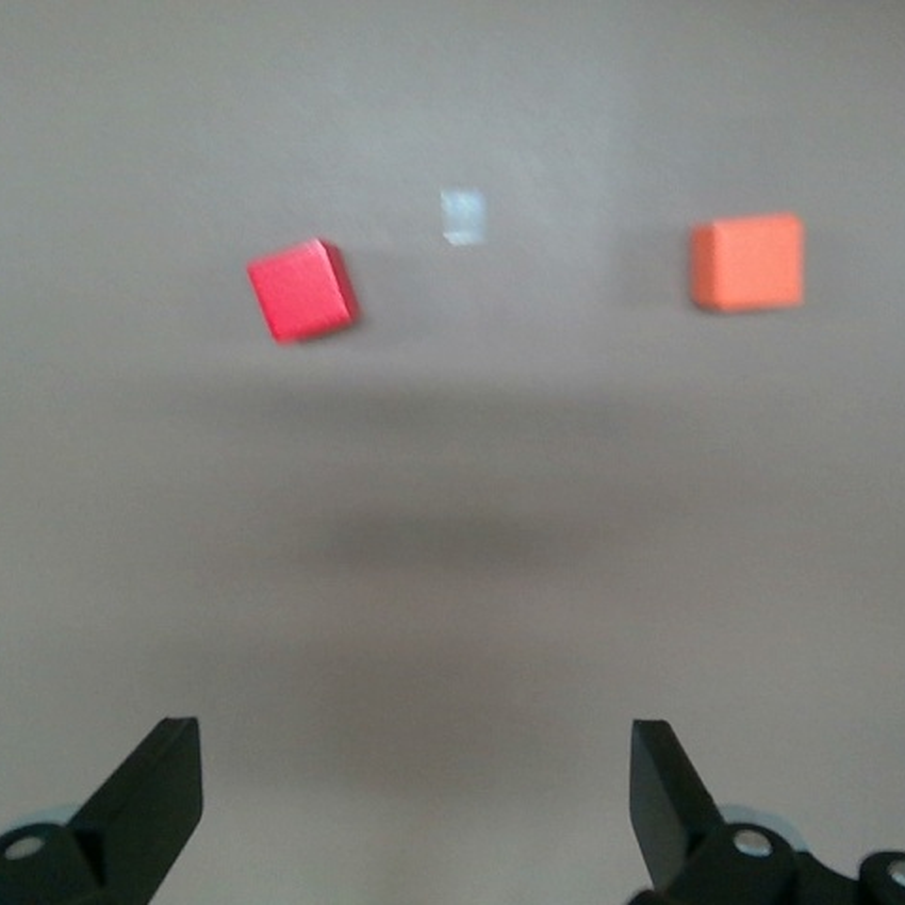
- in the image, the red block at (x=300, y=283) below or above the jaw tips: above
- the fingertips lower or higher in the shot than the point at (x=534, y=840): higher
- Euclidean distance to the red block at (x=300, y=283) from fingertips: 13.1in
